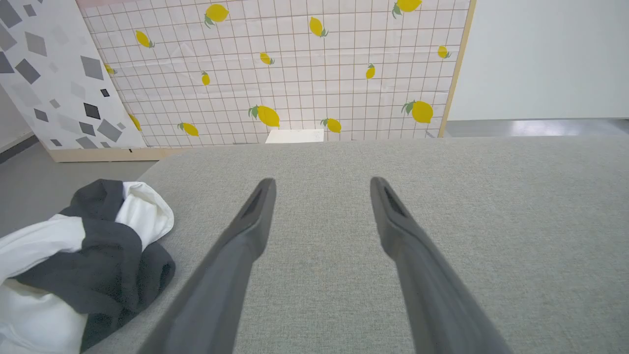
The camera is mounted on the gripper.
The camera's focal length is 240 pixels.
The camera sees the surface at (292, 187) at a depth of 13.5 inches.
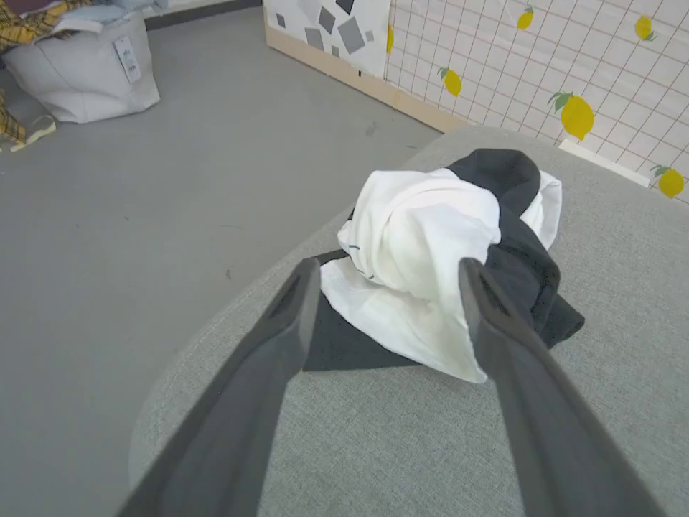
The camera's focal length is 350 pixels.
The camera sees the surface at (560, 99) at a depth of 32.0 inches.
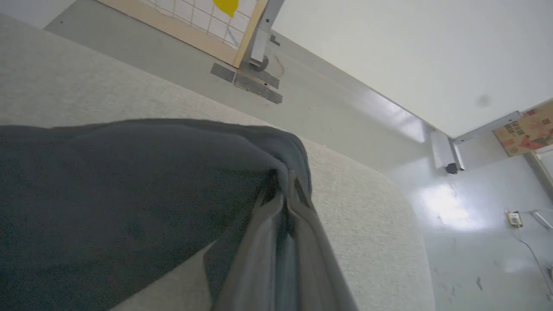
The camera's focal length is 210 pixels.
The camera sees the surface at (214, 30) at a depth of 23.4 inches.
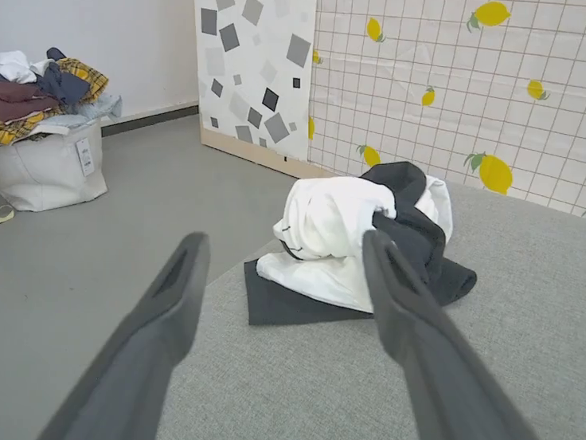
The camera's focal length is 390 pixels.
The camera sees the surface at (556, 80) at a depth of 34.9 inches.
